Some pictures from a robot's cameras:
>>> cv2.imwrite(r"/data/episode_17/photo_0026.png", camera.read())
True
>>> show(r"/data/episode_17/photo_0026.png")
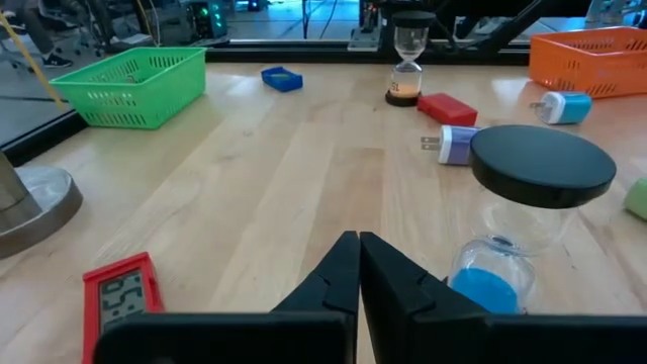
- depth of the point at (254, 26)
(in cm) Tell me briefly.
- Depth: 440.9 cm.
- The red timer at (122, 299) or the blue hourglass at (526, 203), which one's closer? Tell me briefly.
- The nearer one is the blue hourglass.
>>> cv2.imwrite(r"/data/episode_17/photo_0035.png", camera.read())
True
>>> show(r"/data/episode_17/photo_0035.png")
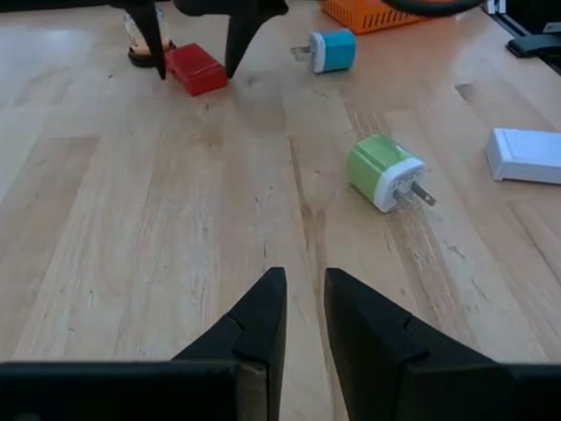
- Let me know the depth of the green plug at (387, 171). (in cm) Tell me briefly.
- The camera is 20.2 cm from the green plug at (387, 171).
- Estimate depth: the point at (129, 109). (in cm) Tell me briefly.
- Somewhere near 30.1 cm.
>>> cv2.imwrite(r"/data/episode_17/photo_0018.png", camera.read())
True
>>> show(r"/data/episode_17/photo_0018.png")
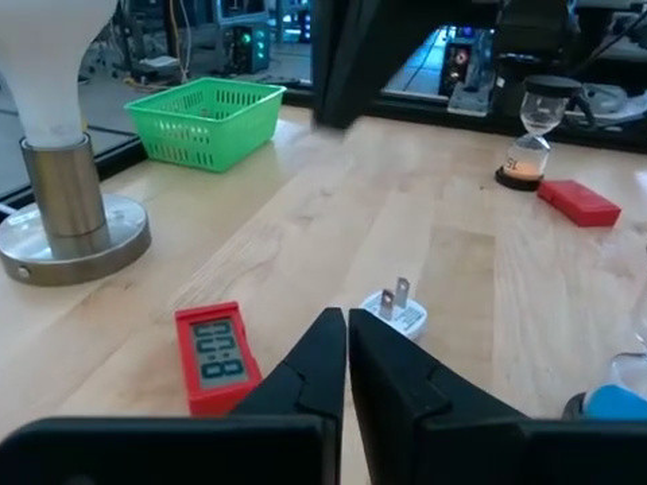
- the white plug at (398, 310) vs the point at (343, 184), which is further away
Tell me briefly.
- The point at (343, 184), it's more distant.
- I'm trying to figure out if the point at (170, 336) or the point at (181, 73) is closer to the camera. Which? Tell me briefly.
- The point at (170, 336) is the nearer one.
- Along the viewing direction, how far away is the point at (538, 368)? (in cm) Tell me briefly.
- The camera is 23.3 cm from the point at (538, 368).
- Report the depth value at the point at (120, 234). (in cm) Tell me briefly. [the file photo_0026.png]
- Maybe 23.3 cm.
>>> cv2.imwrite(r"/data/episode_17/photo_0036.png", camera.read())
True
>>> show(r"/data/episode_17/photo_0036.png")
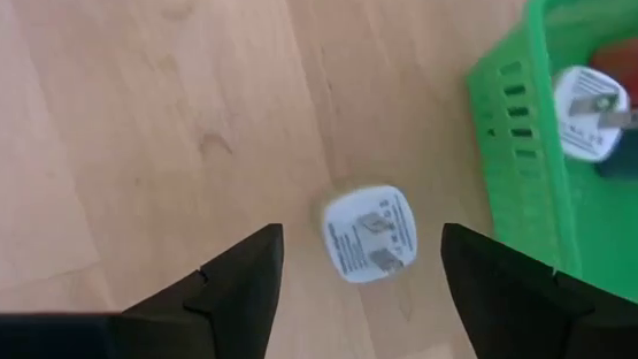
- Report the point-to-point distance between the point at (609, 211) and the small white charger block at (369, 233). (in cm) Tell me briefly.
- Somewhere around 13.0 cm.
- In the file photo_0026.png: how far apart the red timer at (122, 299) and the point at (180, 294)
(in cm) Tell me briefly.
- Straight line: 2.9 cm.
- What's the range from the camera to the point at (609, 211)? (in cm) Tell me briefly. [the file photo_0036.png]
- Roughly 17.1 cm.
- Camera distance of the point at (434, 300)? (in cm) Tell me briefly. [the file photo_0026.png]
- Around 6.3 cm.
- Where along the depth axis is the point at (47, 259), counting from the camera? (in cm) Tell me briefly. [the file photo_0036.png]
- The camera is 13.7 cm from the point at (47, 259).
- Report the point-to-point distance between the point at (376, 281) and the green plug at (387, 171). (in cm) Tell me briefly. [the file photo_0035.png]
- Roughly 5.8 cm.
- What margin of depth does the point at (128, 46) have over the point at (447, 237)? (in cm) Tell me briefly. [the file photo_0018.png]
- The point at (128, 46) is 338.0 cm farther back.
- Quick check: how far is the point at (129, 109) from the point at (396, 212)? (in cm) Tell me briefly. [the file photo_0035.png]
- That's roughly 22.2 cm.
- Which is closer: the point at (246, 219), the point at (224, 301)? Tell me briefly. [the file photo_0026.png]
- I'd say the point at (224, 301).
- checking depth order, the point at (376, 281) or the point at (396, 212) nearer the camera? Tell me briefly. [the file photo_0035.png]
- That's the point at (376, 281).
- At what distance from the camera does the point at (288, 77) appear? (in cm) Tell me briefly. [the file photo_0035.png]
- Estimated at 32.8 cm.
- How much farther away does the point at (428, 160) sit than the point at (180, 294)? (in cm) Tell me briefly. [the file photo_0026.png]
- 10.7 cm, approximately.
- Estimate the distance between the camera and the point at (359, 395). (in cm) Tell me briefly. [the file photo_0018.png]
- About 9.1 cm.
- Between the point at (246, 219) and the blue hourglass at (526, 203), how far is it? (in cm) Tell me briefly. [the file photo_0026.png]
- Approximately 18.5 cm.
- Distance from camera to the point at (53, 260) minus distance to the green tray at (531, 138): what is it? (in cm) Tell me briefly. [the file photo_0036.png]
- Around 2.4 cm, I think.
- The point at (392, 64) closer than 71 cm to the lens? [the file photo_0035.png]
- yep
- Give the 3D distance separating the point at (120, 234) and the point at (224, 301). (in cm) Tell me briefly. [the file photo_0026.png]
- It comes to 10.6 cm.
